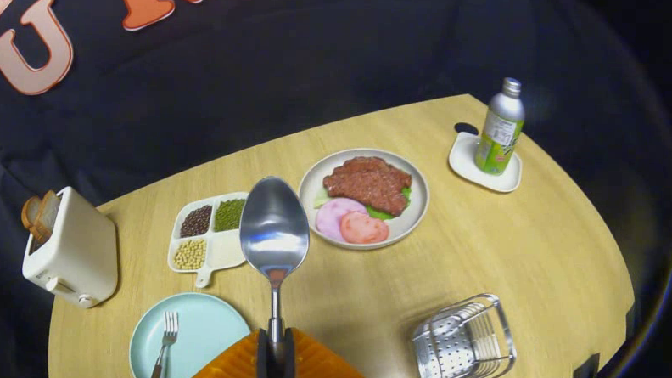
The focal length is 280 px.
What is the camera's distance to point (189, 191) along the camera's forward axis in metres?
0.52

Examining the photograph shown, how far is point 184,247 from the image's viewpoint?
0.40 metres

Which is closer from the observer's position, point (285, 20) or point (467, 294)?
point (467, 294)

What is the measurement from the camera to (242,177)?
53.1cm

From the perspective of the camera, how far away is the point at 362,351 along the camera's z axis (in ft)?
0.90

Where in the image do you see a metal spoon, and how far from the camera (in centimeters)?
[274, 232], 14.4 centimeters

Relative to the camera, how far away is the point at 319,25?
0.49 meters

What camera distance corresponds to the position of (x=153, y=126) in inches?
22.41

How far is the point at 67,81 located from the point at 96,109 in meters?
0.12

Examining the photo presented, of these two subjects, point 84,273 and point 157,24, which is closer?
point 84,273

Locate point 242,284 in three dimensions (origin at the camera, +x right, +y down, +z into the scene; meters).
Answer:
(-0.129, 0.155, 0.353)

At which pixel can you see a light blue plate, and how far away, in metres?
(205, 325), 0.298 metres

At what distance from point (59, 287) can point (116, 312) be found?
11.8 centimetres

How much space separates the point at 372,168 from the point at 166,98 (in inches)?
19.09

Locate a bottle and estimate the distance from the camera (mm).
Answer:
[501, 128], 357 mm

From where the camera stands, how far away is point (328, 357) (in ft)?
0.32

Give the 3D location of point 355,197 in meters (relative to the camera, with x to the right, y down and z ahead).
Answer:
(0.030, 0.014, 0.416)

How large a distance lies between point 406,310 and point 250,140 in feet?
1.93

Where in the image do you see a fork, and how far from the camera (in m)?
(167,341), 0.274 m

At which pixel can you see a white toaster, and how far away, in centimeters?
[74, 253], 27.0 centimeters

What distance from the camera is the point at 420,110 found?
612 millimetres

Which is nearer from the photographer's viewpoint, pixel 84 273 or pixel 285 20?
pixel 84 273

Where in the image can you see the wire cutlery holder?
(462, 342)
